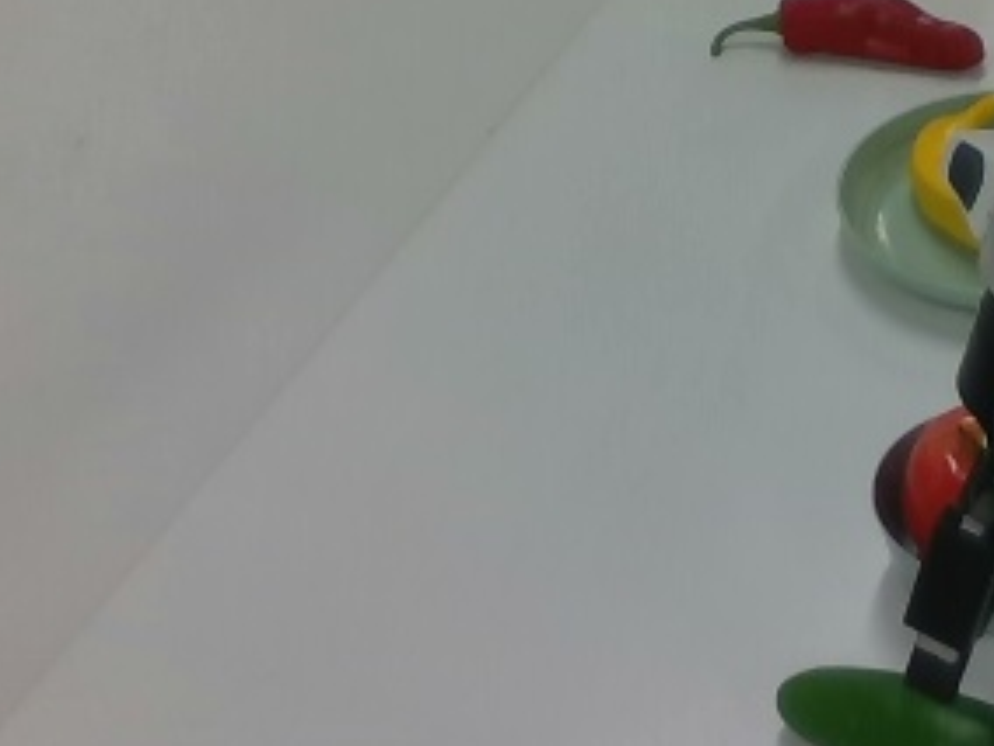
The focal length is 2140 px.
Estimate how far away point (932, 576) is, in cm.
78.6
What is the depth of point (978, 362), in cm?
79.2
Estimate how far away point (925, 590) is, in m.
0.790
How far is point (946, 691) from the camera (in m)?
0.836
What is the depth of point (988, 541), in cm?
77.1
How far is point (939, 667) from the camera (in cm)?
82.5
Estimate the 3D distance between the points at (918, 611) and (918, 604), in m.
0.003
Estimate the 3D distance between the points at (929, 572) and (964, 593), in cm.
1.5
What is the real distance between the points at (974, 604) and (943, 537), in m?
0.029
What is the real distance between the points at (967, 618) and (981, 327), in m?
0.107
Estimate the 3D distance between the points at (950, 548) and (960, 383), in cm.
6.4
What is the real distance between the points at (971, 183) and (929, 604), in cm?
16.2
